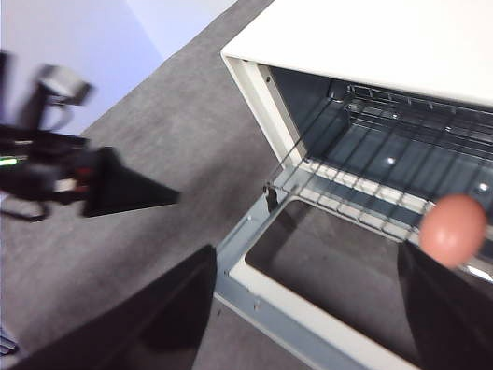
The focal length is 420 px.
Q: If the right side of the image is trimmed away right up to the gripper, is the egg at pixel (453, 230) removed?
A: Yes.
Q: Sorting detections by x descending, would the egg at pixel (453, 230) come after or before an object sitting exactly at the image centre?
A: Before.
